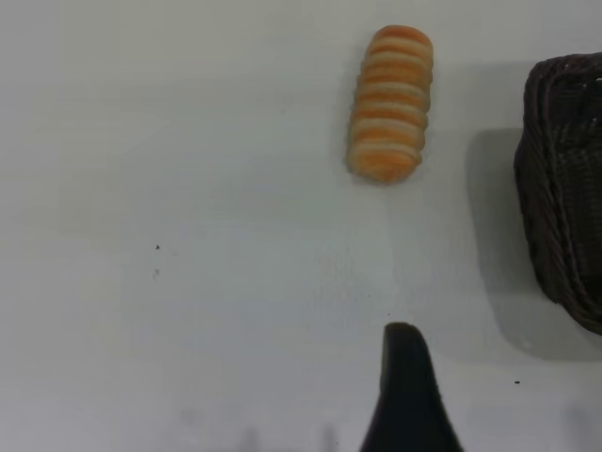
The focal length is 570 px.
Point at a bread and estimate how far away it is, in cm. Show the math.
Position in the image: (390, 102)
Opposite edges: (379, 181), (403, 26)
Apparent size = √((403 − 379)² + (181 − 26)²) = 157 px
Actual size ≈ 13.5 cm
Distance = focal length × actual size ÷ apparent size = 570 × 13.5 ÷ 157 = 49.0 cm
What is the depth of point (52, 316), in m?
0.444
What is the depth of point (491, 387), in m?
0.436
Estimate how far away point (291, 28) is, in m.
0.546
